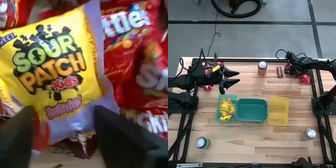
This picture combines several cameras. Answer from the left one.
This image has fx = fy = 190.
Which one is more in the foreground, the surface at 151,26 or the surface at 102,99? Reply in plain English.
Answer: The surface at 102,99, it seems.
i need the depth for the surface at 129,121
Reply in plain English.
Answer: That's 88 mm.
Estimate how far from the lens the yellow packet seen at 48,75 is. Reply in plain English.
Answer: The camera is 90 mm from the yellow packet seen at 48,75.
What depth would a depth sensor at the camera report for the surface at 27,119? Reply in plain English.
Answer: Looks like 82 mm.
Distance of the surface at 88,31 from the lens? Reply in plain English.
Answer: 98 mm from the camera.
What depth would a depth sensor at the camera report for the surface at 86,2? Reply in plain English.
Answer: It's roughly 113 mm from the lens.
